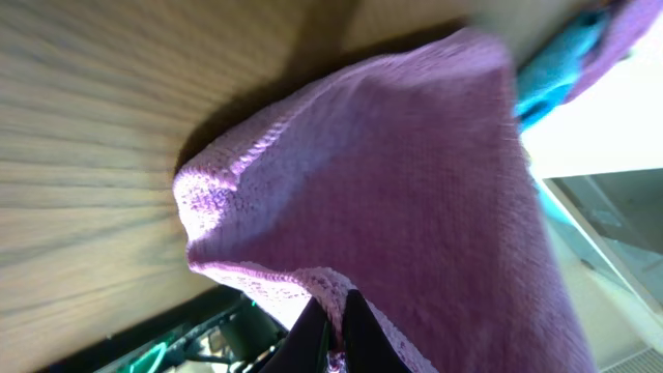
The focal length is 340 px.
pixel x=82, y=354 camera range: 26.3 centimetres
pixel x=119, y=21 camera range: 6.1 centimetres
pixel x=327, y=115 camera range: 13.8 centimetres
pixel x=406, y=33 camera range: 13.7 centimetres
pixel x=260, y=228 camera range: 14.4 centimetres
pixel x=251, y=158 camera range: 10.5 centimetres
